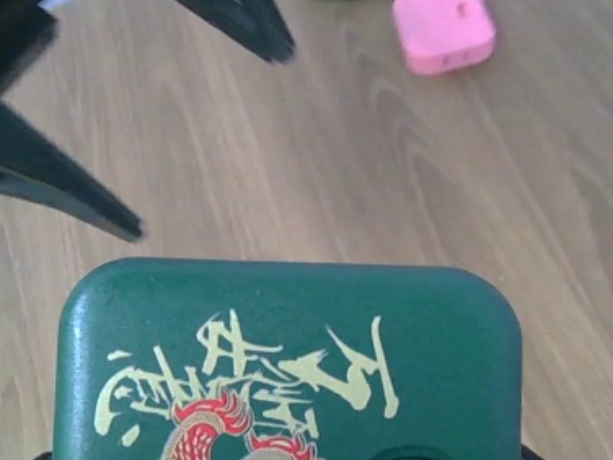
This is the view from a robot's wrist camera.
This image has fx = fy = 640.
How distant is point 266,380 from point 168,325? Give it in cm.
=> Estimated: 1.3 cm.
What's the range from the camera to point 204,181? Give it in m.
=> About 0.415 m from the camera.
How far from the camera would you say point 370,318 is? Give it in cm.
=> I'd estimate 7.4 cm.
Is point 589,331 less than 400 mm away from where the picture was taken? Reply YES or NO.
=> YES
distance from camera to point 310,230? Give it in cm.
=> Its depth is about 37.9 cm.
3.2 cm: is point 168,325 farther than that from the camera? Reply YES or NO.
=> YES
